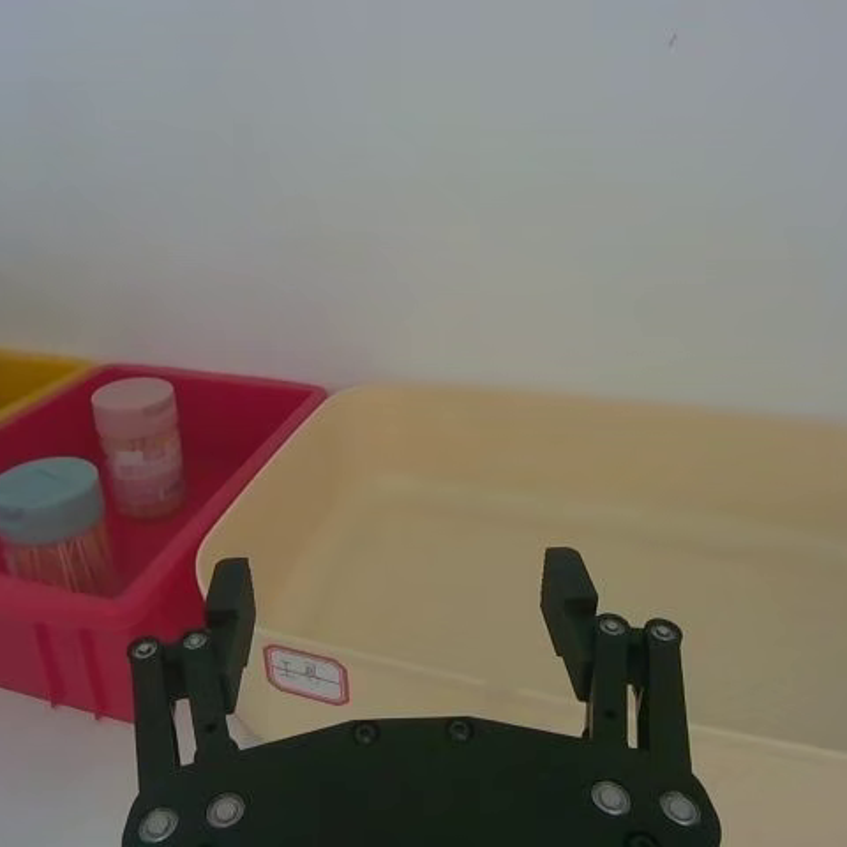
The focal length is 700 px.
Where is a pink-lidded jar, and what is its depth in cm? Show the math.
Position in the image: (133, 410)
Opposite edges: (130, 378), (150, 516)
Span in the image = √((150 − 130)² + (516 − 378)²) = 139 px
Real span ≈ 8.9 cm
Depth = focal length × real span / span in the image = 700 × 8.9 / 139 = 44.8 cm
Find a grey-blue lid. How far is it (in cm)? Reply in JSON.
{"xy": [46, 502], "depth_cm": 31.6}
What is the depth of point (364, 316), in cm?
46.0
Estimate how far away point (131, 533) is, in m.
0.436
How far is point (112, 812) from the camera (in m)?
0.273
